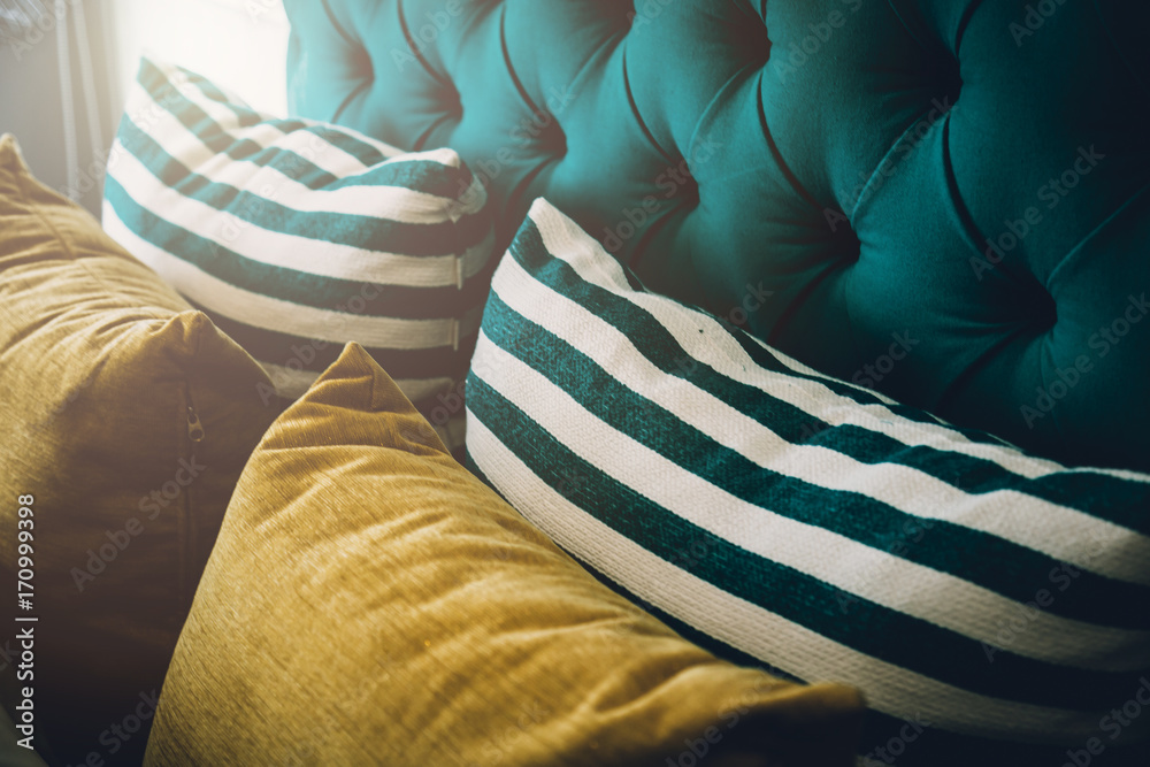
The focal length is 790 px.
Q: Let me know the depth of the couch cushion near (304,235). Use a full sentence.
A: In this image, the depth of the couch cushion near (304,235) is roughly 28.0 inches.
